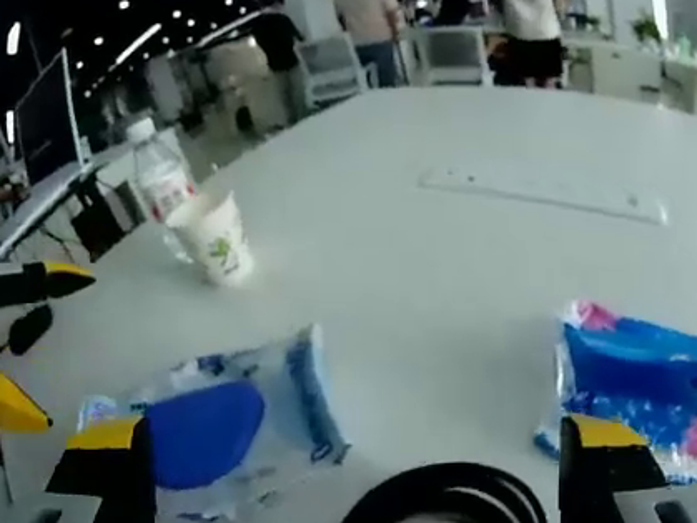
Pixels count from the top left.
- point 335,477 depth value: 166 millimeters
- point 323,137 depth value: 684 millimeters
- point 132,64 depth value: 3833 millimeters
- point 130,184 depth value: 1605 millimeters
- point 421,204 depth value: 377 millimeters
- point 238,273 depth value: 337 millimeters
